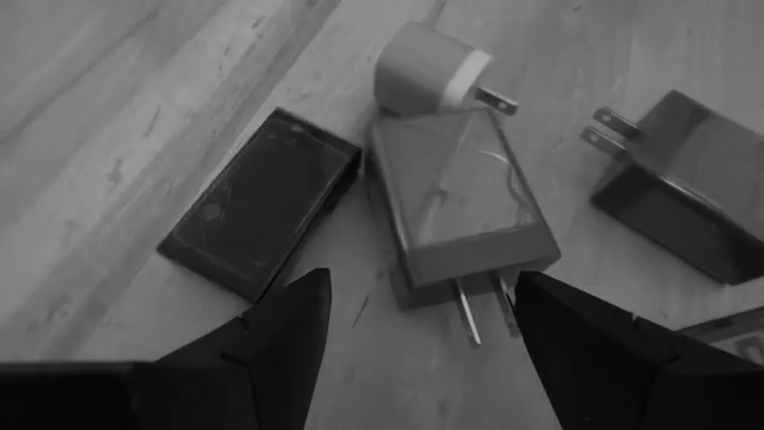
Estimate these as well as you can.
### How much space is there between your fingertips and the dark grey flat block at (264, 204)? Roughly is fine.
approx 5 cm

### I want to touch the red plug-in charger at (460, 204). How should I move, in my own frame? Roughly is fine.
1 cm to the right, 2 cm up and 1 cm forward to get there.

